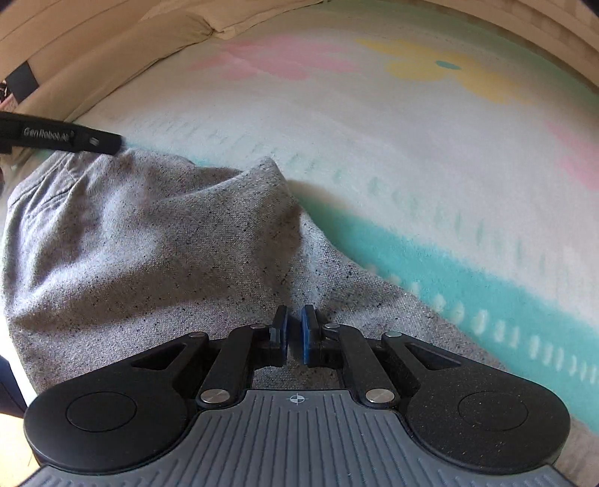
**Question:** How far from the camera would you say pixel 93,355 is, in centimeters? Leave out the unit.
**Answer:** 13.4

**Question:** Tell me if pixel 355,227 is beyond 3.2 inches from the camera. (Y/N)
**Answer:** Y

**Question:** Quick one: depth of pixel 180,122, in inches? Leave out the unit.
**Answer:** 11.6

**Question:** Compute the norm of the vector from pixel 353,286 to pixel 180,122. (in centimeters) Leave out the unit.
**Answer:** 28.4

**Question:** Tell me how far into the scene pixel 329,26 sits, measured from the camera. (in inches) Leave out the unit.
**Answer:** 18.8

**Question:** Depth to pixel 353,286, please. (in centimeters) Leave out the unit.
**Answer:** 14.5

